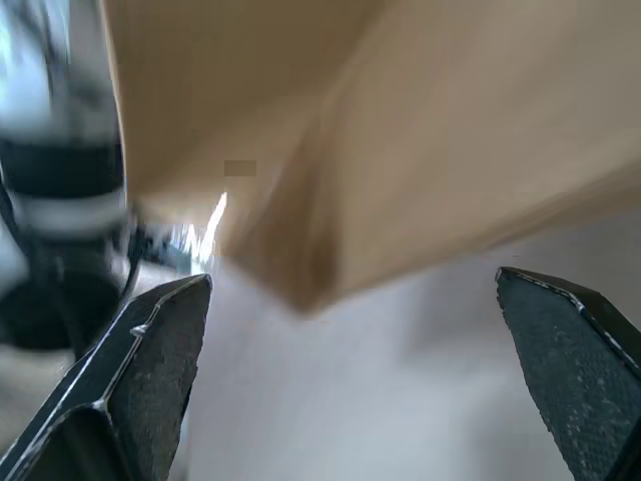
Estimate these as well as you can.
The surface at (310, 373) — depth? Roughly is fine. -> Somewhere near 0.17 metres.
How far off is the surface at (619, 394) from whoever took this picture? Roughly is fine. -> The camera is 0.06 metres from the surface at (619, 394).
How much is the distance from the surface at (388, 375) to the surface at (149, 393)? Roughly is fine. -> Best guess: 0.10 metres.
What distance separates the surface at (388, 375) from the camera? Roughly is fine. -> 0.14 metres from the camera.
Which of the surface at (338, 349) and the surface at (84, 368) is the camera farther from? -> The surface at (338, 349) lies farther out.
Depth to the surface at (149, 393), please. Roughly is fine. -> Close to 0.06 metres.
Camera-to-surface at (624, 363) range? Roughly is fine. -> Roughly 0.06 metres.
